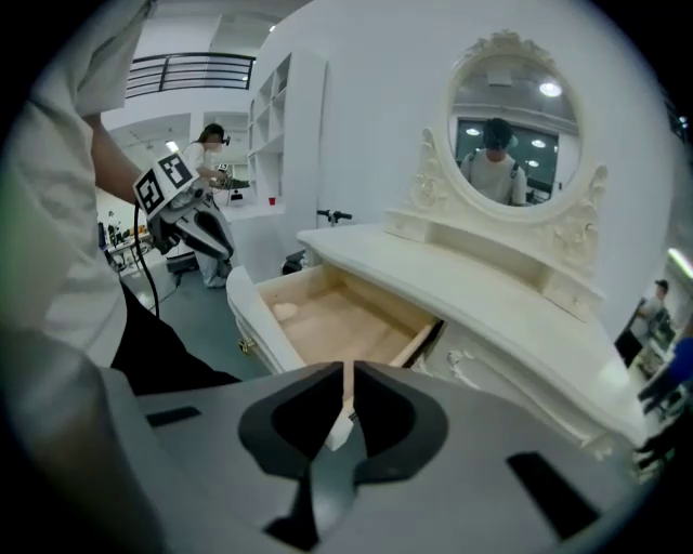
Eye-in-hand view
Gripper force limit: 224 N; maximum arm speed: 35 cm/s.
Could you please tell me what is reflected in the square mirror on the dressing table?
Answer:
The mirror is actually oval, and it reflects a person wearing dark headgear and a light top.
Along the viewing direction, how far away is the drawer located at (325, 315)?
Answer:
38.6 cm
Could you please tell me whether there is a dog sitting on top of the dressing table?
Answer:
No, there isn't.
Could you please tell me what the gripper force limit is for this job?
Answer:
The gripper force limit is 224 N.
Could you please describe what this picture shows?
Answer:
A gripper is in front of an ornate white dressing table with an open drawer and a mirror, while people work in the bright room around it.
